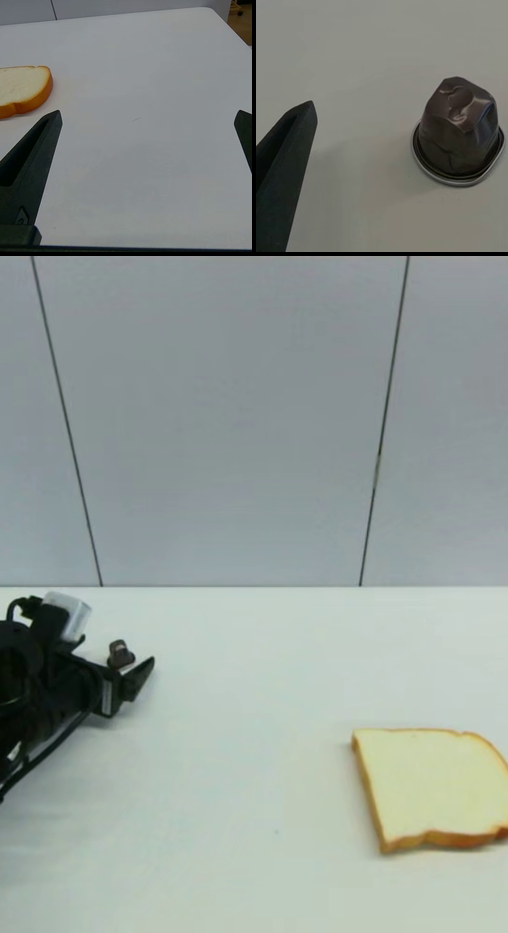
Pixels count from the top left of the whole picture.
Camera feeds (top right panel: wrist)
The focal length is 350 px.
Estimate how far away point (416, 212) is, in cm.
12.9
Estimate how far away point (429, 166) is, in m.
0.135
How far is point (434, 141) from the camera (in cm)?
12.6
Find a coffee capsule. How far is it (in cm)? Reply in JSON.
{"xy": [459, 136], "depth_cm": 11.9}
